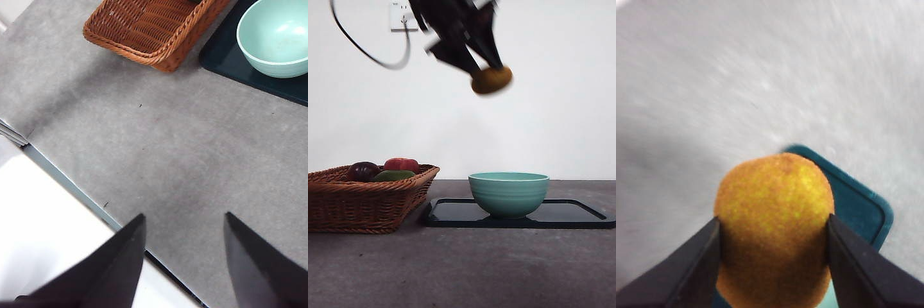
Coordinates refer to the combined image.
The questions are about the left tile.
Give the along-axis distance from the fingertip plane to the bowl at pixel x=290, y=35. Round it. 32cm
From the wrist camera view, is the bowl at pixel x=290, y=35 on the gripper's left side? Nope
